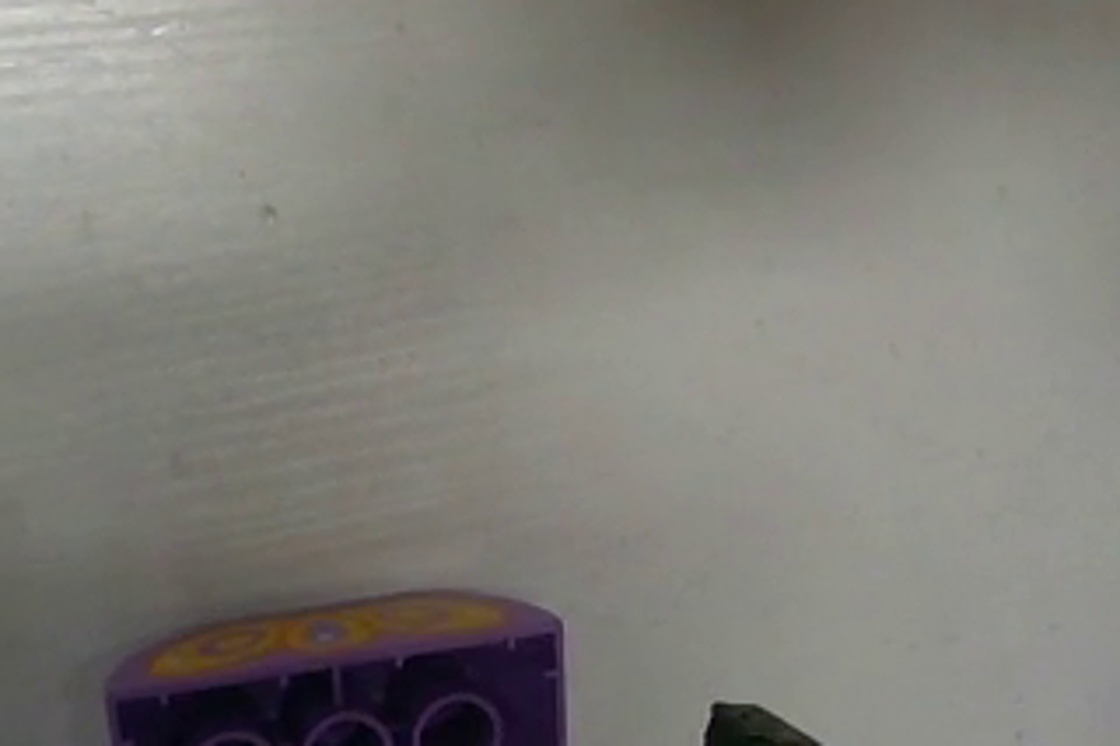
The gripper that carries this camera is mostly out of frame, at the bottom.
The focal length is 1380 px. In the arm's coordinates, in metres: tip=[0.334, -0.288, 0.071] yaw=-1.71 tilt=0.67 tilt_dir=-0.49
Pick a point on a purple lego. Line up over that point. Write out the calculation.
Purple lego: at (379, 723)
Going straight down, the gripper lands at: (242, 612)
Gap right in the image: about 0.017 m
Gap up in the image: about -0.015 m
Image right, in the arm's axes = (cos(yaw), sin(yaw)) = (cos(-1.71), sin(-1.71)) = (-0.139, -0.990)
Image up, in the arm's axes = (-sin(yaw), cos(yaw)) = (0.990, -0.139)
Move = gap right * image right + gap up * image up = 0.017 * (-0.139, -0.990) + (-0.015) * (0.990, -0.139) = (-0.017, -0.015) m
Target = tip + move = (0.334, -0.288) + (-0.017, -0.015) = (0.317, -0.303) m
Distance to move = sqrt((-0.017)^2 + (-0.015)^2) = 0.023 m
Lined up to begin with (within 0.02 m)? 0.023 >= 0.02, so no
